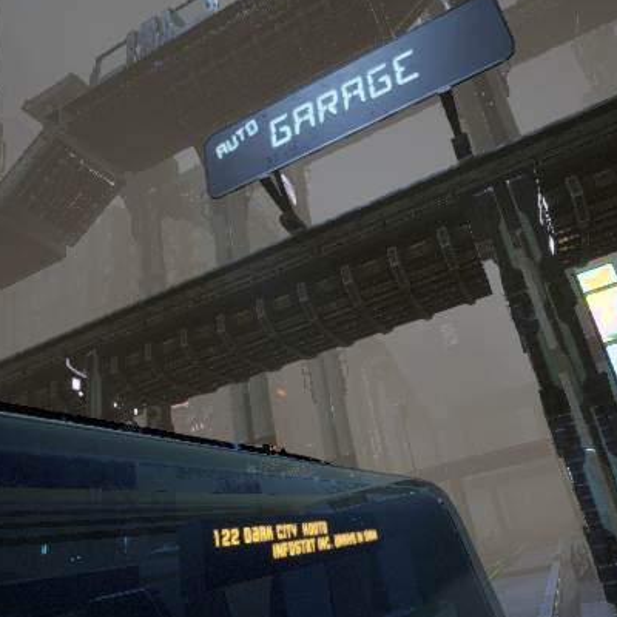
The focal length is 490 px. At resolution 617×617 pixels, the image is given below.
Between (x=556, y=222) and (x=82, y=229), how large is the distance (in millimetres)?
30202

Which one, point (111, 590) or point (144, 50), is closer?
point (111, 590)

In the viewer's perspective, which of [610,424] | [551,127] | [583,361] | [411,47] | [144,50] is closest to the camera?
[610,424]

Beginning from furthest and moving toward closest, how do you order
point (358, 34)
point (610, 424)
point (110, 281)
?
point (110, 281), point (358, 34), point (610, 424)

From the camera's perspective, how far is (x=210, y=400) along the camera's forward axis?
64.8 meters

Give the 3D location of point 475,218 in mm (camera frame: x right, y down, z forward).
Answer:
(4750, -2484, 13731)

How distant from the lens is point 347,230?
44.2 feet

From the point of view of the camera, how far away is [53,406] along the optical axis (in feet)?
56.9

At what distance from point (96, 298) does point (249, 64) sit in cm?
6353

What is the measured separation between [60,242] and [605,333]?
3420 cm

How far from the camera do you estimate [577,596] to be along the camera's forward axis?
2340cm

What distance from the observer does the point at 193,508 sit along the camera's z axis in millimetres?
36670

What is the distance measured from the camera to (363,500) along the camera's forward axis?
31679mm

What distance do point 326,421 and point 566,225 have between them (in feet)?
84.6

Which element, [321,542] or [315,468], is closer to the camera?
[321,542]

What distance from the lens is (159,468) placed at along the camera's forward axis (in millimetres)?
3025

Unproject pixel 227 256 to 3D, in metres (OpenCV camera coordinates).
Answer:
(-4.52, -2.84, 29.82)

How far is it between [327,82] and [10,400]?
1504 cm

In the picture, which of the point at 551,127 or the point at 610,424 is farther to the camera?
the point at 551,127

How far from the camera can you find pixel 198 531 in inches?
73.2

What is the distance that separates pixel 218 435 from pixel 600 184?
189 ft

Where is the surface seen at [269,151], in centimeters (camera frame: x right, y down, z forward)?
(-87, -375, 1267)

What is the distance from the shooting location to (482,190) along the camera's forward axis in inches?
499
